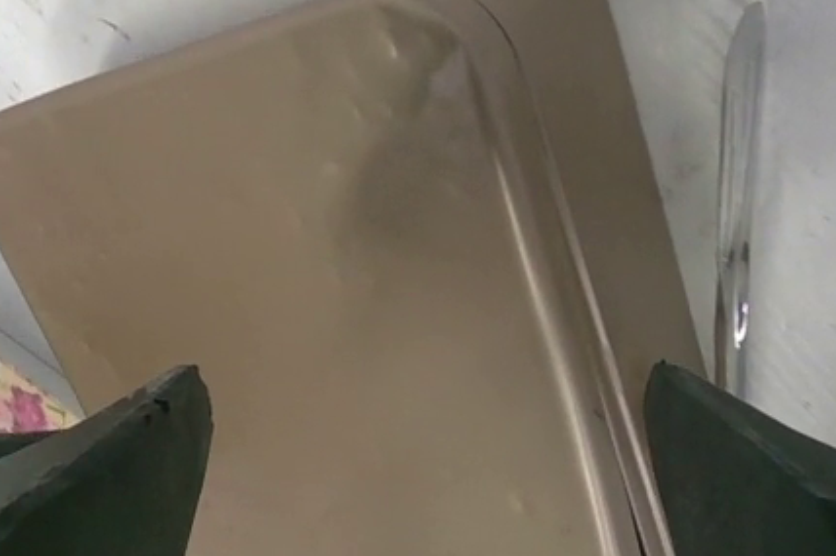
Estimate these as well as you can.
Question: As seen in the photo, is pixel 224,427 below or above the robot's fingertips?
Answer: below

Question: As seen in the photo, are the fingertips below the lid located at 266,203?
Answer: yes

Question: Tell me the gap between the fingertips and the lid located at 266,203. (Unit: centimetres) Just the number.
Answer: 6.5

